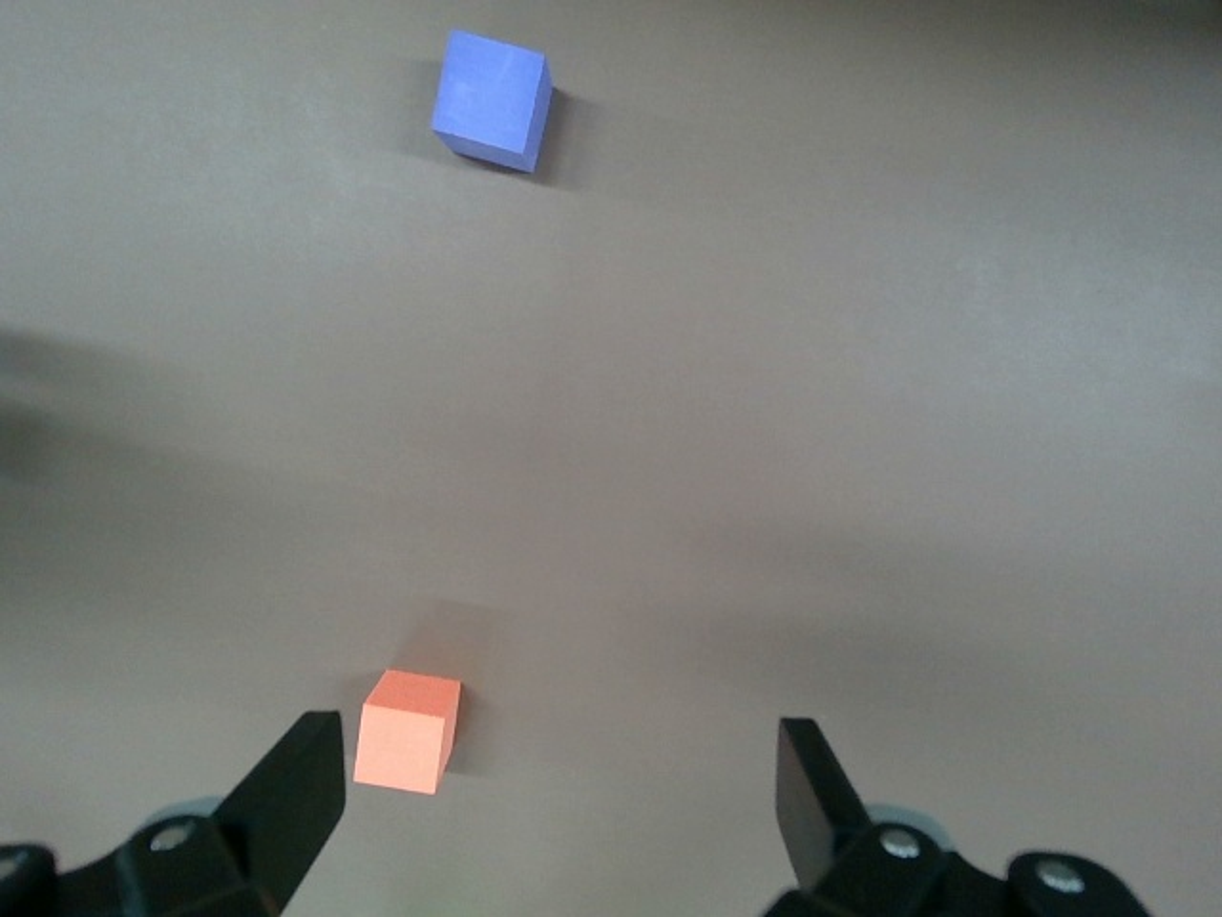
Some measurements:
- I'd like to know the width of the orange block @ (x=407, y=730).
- 2.7 inches
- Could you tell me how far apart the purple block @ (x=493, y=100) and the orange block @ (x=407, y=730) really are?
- 17.0 inches
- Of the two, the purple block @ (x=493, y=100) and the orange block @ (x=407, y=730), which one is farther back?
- the orange block
